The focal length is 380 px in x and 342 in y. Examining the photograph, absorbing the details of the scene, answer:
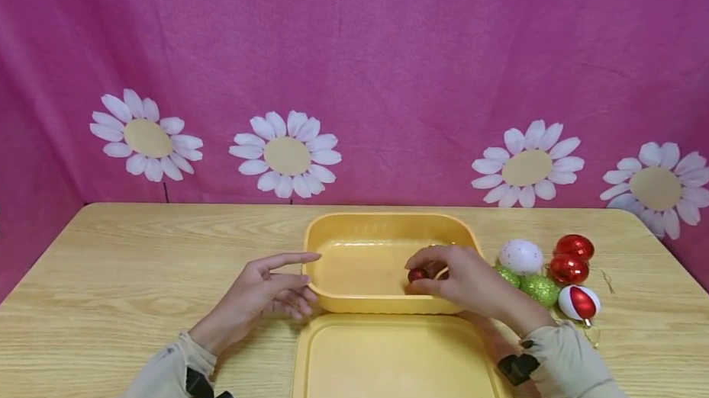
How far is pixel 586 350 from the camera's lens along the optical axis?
1.260 ft

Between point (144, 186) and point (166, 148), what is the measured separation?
4.16 inches

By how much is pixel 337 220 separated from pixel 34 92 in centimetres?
49.6

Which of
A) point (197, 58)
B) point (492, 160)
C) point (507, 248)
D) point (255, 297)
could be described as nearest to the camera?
point (255, 297)

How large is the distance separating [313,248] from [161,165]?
0.308 metres

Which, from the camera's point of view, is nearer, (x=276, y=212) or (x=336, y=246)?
(x=336, y=246)

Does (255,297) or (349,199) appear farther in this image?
(349,199)

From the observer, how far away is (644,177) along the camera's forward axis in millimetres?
673

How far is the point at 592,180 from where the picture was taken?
0.677 meters

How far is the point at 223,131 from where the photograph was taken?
58.0 centimetres

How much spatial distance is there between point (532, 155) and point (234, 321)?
51.9 centimetres

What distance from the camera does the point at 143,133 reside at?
0.589m

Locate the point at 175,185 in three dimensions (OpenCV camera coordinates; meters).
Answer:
(-0.320, -0.026, 0.662)

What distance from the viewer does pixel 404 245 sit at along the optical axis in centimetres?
62.2

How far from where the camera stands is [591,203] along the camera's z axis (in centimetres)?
71.5

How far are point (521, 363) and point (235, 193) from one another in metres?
0.500

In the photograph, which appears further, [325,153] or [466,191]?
[466,191]

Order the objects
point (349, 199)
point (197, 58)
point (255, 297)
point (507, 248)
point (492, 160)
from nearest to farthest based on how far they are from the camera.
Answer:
point (255, 297) < point (197, 58) < point (507, 248) < point (492, 160) < point (349, 199)

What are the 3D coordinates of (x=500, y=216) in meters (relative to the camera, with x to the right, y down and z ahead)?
(0.254, 0.032, 0.694)

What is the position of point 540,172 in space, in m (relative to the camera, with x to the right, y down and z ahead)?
(0.309, -0.050, 0.663)

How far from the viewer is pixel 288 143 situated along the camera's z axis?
24.19 inches

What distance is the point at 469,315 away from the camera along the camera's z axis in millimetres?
532

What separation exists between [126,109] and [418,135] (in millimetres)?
458
